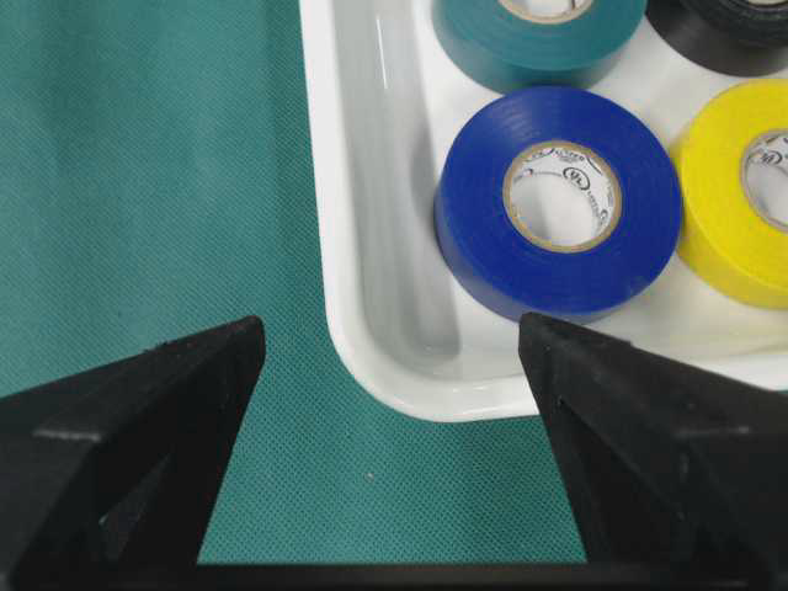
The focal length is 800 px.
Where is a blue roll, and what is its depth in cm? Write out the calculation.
Position in the image: (507, 267)
Opposite edges: (436, 201), (681, 205)
Size in the image = sqrt((681 - 436)^2 + (205 - 201)^2) = 245 px
Actual size ≈ 7.4 cm
Depth = focal length * actual size / size in the image = 800 * 7.4 / 245 = 24.2 cm
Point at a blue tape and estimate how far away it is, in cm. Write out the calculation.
Position in the image: (507, 52)
Opposite edges: (443, 46), (621, 46)
Size in the image = 621 - 443 = 178 px
Actual size ≈ 5.8 cm
Depth = focal length * actual size / size in the image = 800 * 5.8 / 178 = 26.1 cm
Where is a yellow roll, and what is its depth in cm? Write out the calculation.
Position in the image: (734, 245)
Opposite edges: (729, 90), (729, 296)
Size in the image = 296 - 90 = 206 px
Actual size ≈ 6.6 cm
Depth = focal length * actual size / size in the image = 800 * 6.6 / 206 = 25.6 cm
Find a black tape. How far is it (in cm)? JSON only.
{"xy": [734, 37], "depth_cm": 26.6}
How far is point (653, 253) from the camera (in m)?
0.24
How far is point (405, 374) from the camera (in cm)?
20.0
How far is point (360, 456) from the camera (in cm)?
23.4
